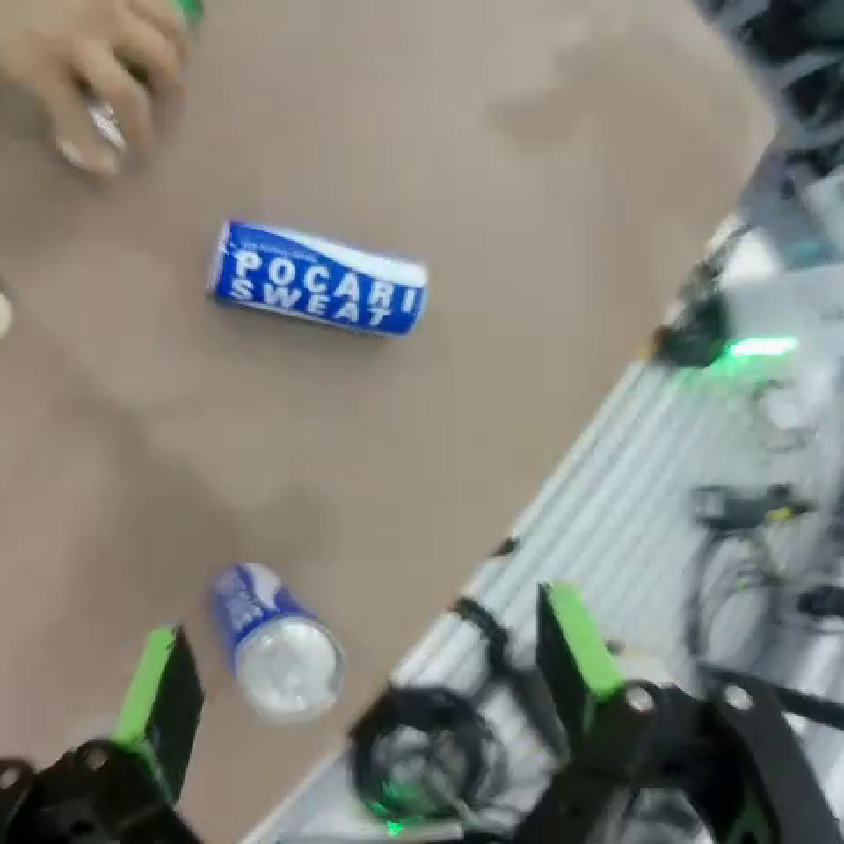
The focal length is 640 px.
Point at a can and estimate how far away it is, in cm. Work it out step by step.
Location: (280, 271)
Opposite edges: (216, 257), (426, 302)
Span in the image = √((426 − 216)² + (302 − 257)²) = 215 px
Real span ≈ 13.1 cm
Depth = focal length × real span / span in the image = 640 × 13.1 / 215 = 39.0 cm
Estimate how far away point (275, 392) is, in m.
0.413
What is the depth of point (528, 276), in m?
0.474
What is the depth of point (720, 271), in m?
0.690
